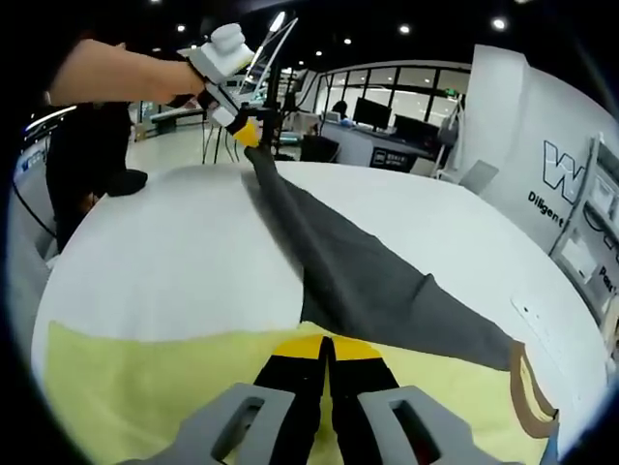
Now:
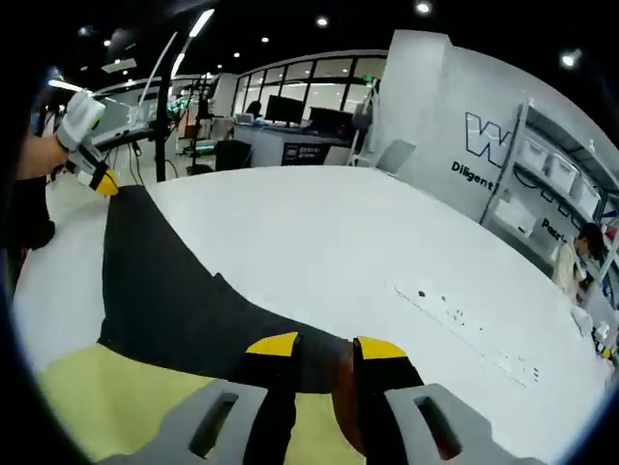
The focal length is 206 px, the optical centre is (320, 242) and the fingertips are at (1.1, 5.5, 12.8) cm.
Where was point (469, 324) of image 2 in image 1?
[552, 342]
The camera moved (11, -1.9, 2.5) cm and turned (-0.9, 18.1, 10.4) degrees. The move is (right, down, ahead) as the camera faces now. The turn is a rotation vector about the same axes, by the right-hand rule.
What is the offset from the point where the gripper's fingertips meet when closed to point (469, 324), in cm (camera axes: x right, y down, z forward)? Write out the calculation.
Same point in image 1: (552, 342)
Lens distortion: too large to triangulate
Estimated depth ≈ 18.3 cm
Right of the camera ≈ 17.9 cm
Down from the camera ≈ 9.7 cm
From the fingertips = (right, down, depth) − fingertips = (17.9, 9.7, 18.3) − (1.1, 5.5, 12.8) = (16.8, 4.2, 5.5) cm
Would closing now pinch that exact spot? no
